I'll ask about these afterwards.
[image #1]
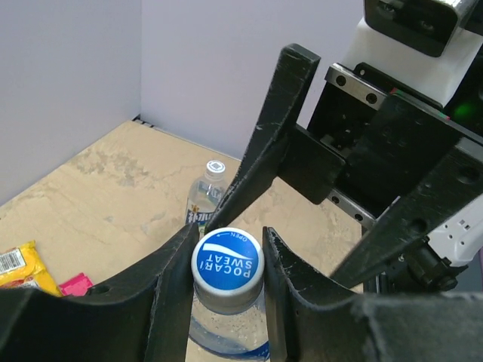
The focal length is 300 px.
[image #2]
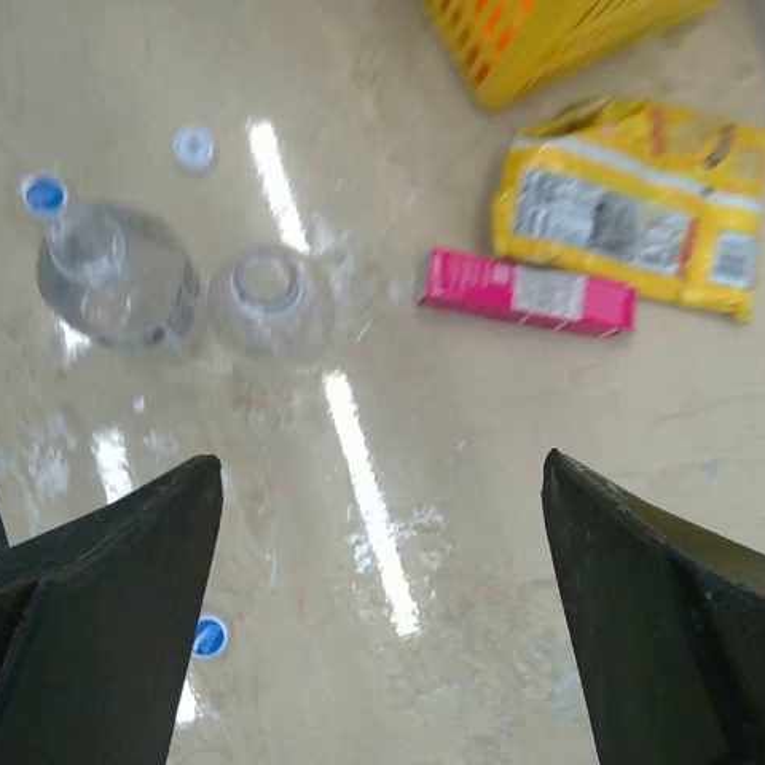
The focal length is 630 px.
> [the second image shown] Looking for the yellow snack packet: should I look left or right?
right
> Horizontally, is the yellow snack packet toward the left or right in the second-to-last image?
left
